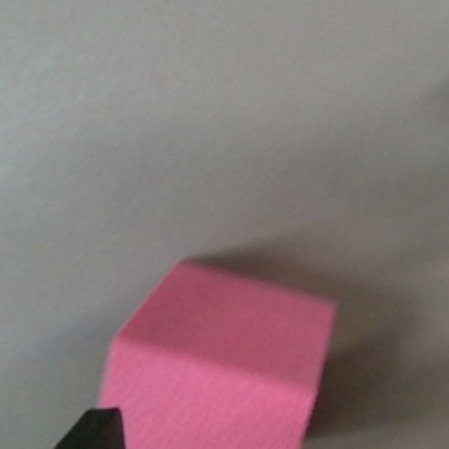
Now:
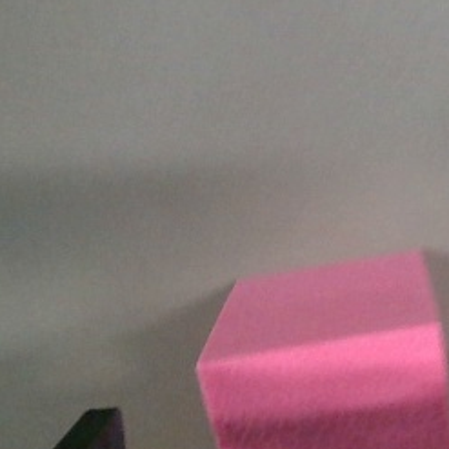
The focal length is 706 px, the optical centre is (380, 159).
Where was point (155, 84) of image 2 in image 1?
out of view
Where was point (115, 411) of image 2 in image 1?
on the gripper
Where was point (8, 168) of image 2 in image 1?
out of view
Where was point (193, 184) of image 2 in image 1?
out of view
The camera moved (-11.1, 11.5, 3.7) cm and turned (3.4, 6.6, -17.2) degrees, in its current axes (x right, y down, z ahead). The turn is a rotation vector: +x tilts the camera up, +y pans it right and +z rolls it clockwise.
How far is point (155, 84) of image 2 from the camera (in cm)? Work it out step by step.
Same point in image 1: out of view, so can't triangulate
Depth: about 21.2 cm
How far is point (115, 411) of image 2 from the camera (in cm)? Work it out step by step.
Same point in image 1: it moves with the camera, so can't triangulate
Depth: about 14.5 cm
